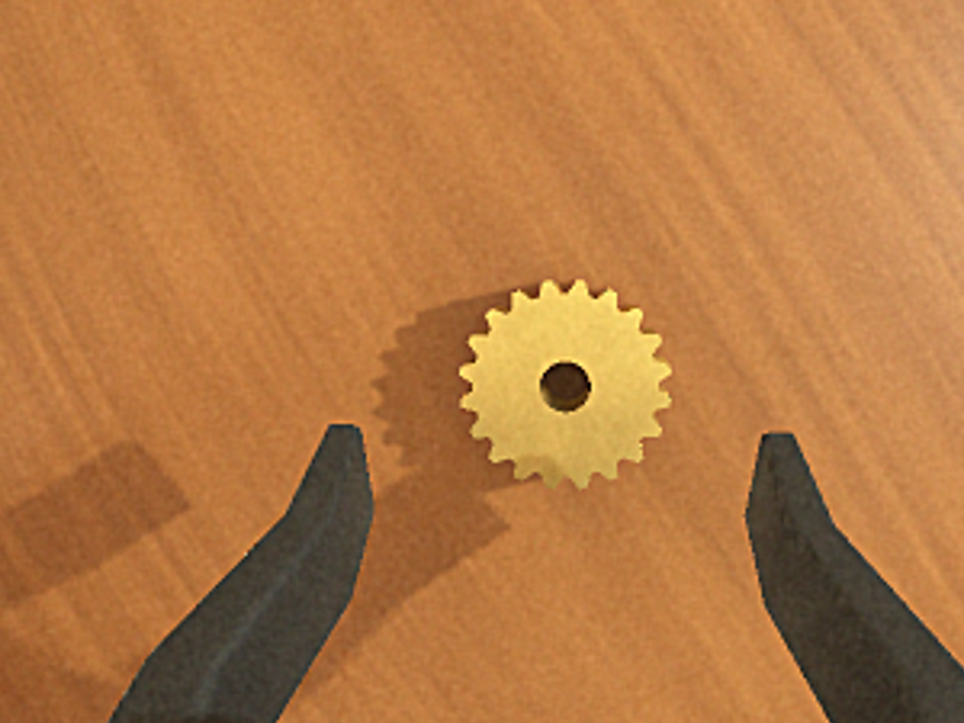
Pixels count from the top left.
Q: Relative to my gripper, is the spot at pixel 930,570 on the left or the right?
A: The spot at pixel 930,570? right.
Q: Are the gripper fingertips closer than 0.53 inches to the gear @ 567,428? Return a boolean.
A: False
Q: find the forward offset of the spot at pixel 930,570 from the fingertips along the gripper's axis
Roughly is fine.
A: Approximately 2 centimetres.
